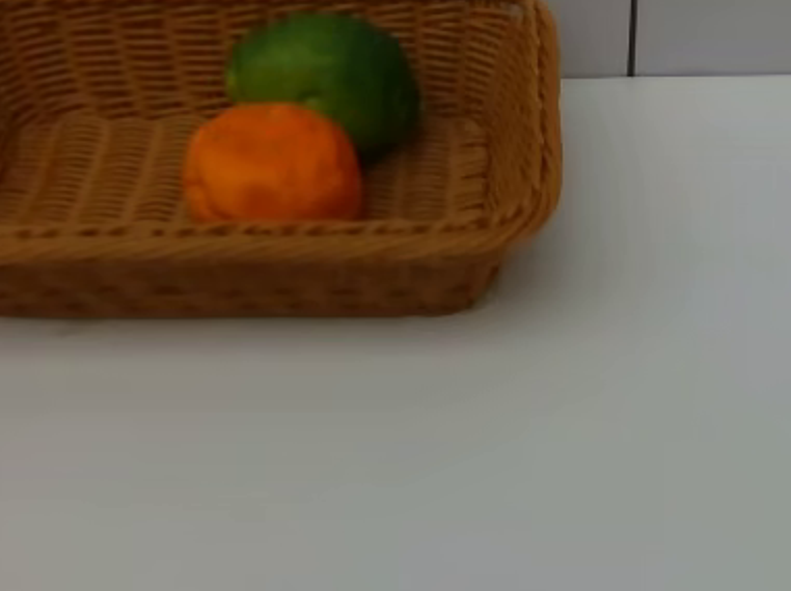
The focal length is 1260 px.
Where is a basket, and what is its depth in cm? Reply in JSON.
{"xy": [40, 108], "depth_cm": 65.8}
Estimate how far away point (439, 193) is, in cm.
62.0
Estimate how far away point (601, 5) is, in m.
0.661
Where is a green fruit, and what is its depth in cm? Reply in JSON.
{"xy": [335, 65], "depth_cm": 58.3}
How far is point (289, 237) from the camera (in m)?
0.498
